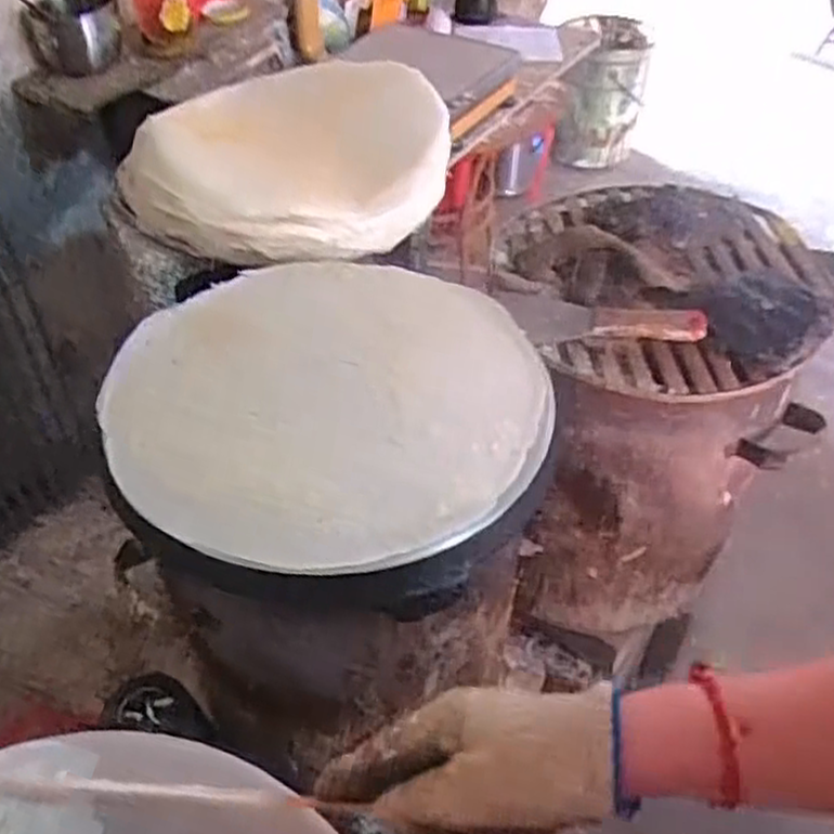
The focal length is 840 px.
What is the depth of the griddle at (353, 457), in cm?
73.4
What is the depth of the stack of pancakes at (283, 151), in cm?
101.3
